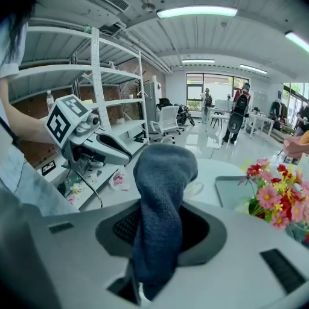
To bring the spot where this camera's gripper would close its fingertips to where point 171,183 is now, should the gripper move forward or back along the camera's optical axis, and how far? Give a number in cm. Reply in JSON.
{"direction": "back", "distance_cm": 2.6}

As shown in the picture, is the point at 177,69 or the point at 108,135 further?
the point at 177,69

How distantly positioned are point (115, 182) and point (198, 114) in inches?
184.63

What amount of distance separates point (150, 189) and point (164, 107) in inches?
67.67

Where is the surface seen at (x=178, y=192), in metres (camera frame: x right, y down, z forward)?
(0.022, 0.035, 0.079)

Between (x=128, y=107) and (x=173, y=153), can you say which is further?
(x=128, y=107)

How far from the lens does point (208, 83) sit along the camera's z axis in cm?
320.2

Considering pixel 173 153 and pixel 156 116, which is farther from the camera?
pixel 156 116

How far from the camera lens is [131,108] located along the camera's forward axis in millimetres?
2200

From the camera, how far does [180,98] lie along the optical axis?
13.358ft

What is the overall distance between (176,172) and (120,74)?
61.95 inches

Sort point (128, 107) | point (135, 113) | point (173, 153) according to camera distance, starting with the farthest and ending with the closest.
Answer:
point (135, 113) → point (128, 107) → point (173, 153)

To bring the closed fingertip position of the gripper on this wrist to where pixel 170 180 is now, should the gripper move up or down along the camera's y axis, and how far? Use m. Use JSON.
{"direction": "up", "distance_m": 0.027}

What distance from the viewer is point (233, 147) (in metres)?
1.660

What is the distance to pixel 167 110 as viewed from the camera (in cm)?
161.9

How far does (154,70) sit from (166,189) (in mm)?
4436

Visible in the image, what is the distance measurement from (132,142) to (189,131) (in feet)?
5.997

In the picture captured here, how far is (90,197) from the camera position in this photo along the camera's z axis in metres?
0.999

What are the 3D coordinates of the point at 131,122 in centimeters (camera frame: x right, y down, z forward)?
(-46.1, -63.4, 172.0)

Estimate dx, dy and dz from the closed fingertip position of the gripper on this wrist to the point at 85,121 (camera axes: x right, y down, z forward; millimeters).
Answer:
(-151, -123, 60)

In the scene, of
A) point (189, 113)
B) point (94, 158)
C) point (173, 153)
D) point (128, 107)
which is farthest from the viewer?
point (189, 113)

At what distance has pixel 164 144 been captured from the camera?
10.7cm

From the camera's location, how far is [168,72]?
3.404m

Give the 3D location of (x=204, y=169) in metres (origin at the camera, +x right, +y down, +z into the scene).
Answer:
(0.216, 0.064, 0.356)

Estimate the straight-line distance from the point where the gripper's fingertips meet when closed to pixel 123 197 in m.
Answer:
1.076

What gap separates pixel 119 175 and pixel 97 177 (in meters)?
0.291

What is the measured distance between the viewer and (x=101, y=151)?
16.7cm
